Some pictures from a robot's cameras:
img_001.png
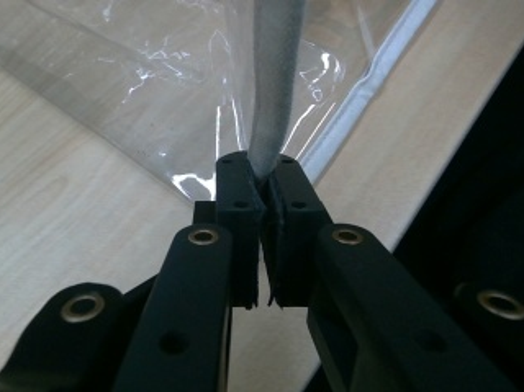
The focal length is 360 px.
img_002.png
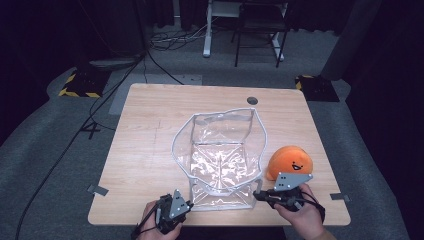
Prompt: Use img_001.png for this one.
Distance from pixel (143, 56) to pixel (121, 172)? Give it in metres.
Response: 0.068 m

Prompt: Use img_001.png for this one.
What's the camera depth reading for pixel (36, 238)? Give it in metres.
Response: 0.138 m

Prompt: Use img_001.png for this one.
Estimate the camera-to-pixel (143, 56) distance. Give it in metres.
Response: 0.179 m

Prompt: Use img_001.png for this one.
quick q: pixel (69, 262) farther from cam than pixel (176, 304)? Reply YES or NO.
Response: YES

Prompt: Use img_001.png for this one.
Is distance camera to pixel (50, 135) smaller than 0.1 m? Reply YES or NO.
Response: NO

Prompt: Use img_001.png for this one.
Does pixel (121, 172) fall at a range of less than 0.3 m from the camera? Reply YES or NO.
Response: YES

